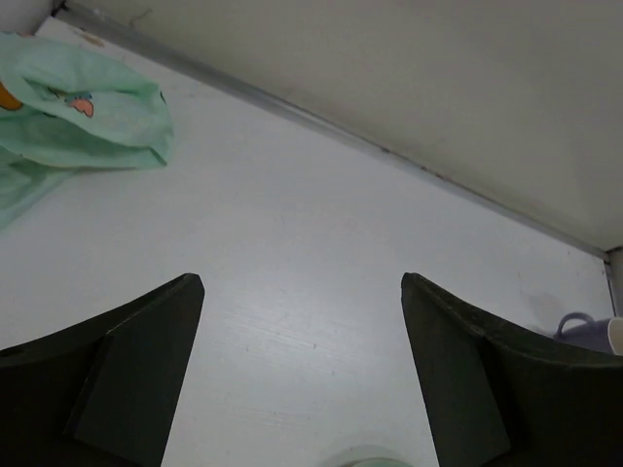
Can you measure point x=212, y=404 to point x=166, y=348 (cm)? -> 34cm
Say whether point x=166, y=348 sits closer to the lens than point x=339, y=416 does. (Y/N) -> Y
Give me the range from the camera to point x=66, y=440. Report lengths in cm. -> 7cm
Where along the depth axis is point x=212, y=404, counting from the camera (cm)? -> 41cm
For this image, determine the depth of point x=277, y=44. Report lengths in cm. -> 53cm
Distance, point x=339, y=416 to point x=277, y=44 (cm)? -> 50cm
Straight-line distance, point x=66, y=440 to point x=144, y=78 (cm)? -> 49cm
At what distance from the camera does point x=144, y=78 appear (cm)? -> 47cm
